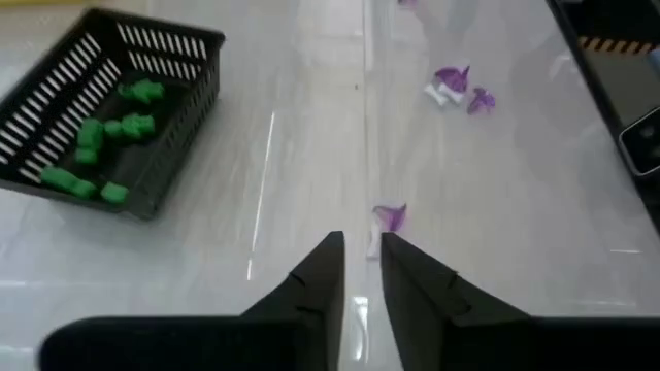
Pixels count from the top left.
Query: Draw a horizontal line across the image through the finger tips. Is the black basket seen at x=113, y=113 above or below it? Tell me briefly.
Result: The black basket seen at x=113, y=113 appears above the finger tips in the image.
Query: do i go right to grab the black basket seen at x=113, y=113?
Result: Nope
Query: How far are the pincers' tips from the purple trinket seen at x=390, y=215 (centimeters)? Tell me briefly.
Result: The gap is 13.9 cm.
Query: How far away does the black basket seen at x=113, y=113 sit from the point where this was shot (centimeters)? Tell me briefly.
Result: About 27.0 cm.
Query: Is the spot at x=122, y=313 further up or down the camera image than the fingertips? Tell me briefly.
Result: The spot at x=122, y=313 is further down in the camera image.
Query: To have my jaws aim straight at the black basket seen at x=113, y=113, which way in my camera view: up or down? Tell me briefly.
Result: The answer is up.
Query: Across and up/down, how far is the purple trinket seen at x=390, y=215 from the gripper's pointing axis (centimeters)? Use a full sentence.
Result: Move the gripper 3.1 cm to the right and 4.7 cm down.
